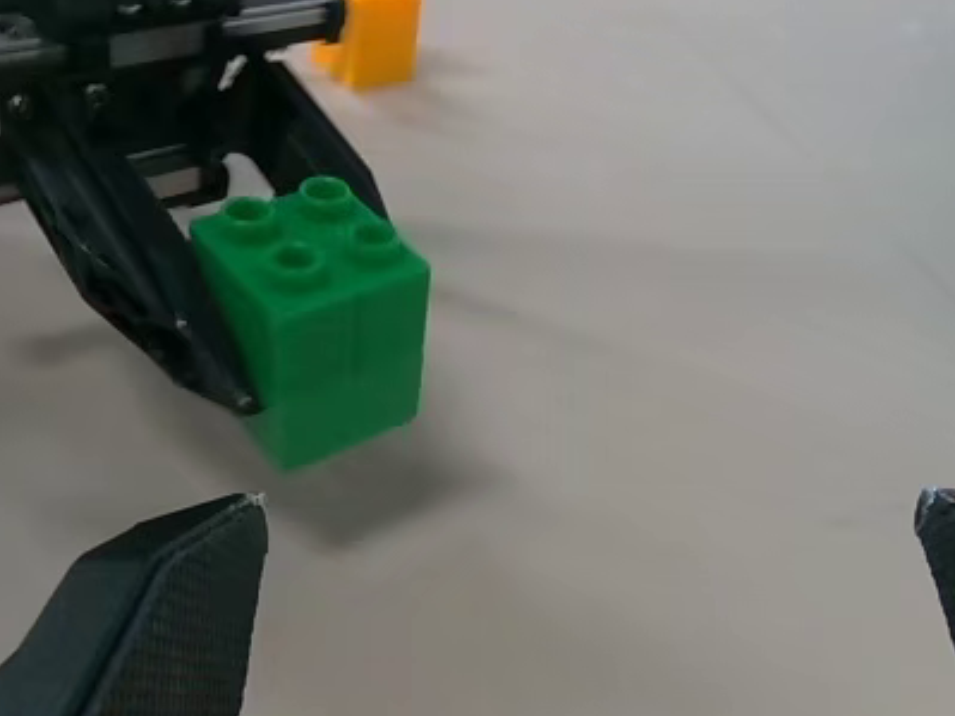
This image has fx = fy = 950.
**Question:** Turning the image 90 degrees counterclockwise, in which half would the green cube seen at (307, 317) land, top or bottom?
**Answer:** bottom

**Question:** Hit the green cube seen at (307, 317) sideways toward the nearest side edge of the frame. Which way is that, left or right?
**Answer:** left

